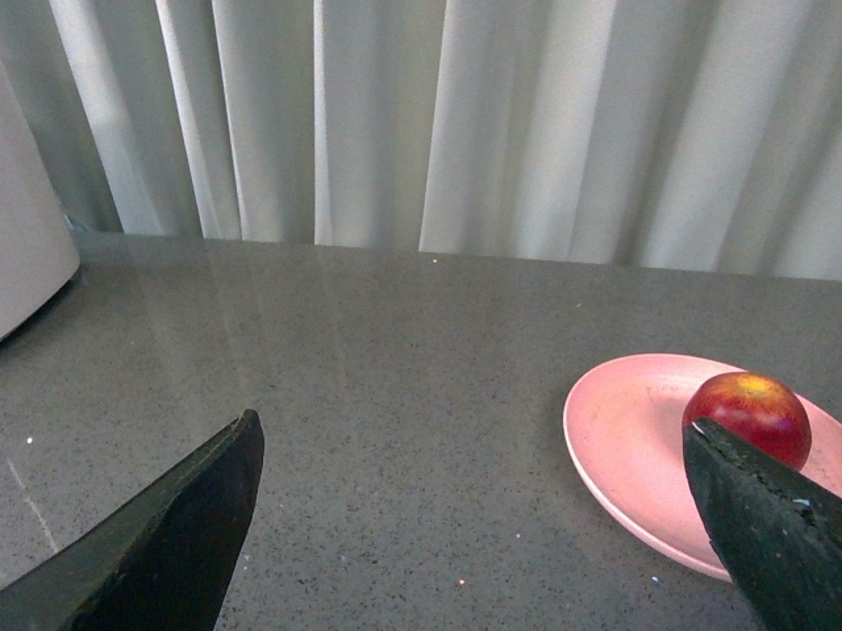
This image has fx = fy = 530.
**Would a gripper starting at the right edge of the image have less or more risk of hitting the apple than one at the left edge?**
more

**From the viewpoint of someone looking out from the camera, is the apple on their right or left?**
right

